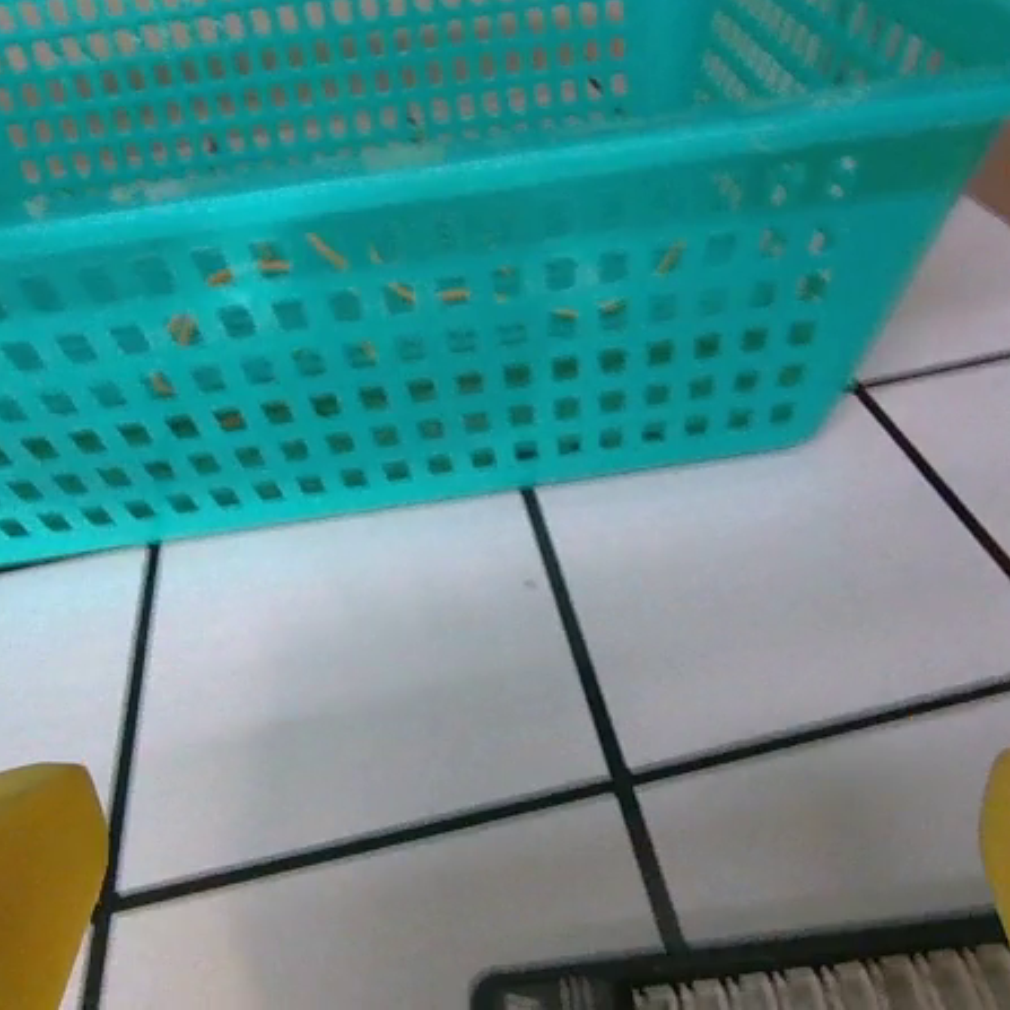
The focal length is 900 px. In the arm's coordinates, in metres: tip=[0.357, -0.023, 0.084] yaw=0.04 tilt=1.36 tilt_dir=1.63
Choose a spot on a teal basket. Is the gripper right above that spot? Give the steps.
Teal basket: pixel (211, 229)
Going straight down, the gripper lands: below the image
Offset right in the image ≈ -0.047 m
Offset up in the image ≈ 0.084 m
Image right, in the arm's axes = (cos(yaw), sin(yaw)) = (cos(0.04), sin(0.04)) = (0.999, 0.040)
Image up, in the arm's axes = (-sin(yaw), cos(yaw)) = (-0.040, 0.999)
Move = offset right * image right + offset up * image up = -0.047 * (0.999, 0.040) + 0.084 * (-0.040, 0.999) = (-0.050, 0.082) m
Target = tip + move = (0.357, -0.023) + (-0.050, 0.082) = (0.307, 0.059) m
Distance to move = sqrt((-0.050)^2 + 0.082^2) = 0.096 m
Lined up (within 0.02 m)? 0.096 >= 0.02, so no
